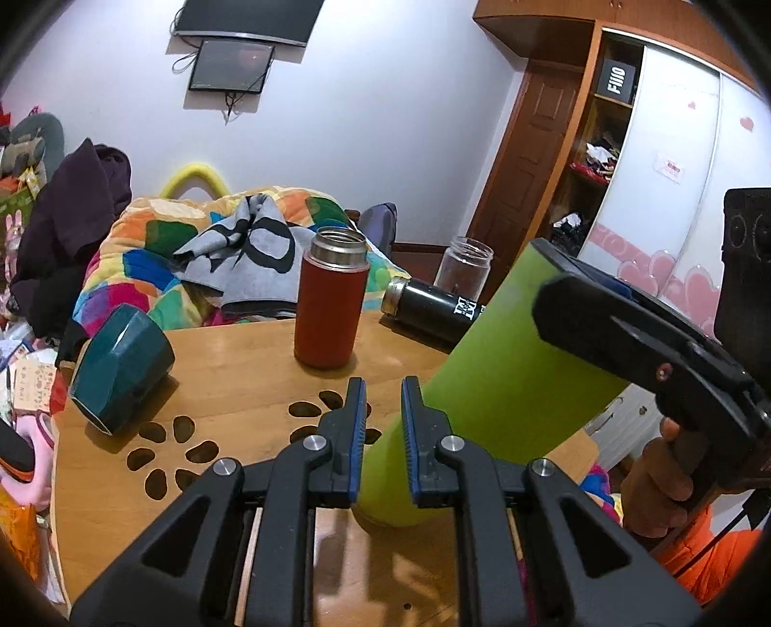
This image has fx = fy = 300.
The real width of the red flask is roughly 5.7 centimeters.
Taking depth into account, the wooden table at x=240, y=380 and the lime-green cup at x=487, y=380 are 22.6 centimeters apart.
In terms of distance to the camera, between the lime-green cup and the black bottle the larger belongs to the black bottle.
